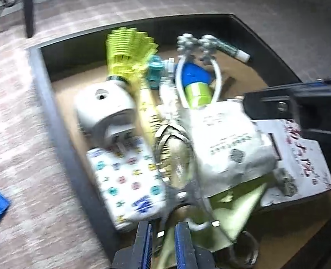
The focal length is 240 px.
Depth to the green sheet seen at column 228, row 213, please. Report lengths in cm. 20.2 centimeters
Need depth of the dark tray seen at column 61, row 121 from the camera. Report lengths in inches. 7.8 inches
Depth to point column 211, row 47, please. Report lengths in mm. 305 millimeters
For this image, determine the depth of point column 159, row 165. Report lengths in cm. 21.2 centimeters
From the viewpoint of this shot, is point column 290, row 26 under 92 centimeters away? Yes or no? yes
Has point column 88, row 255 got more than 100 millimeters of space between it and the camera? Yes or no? yes
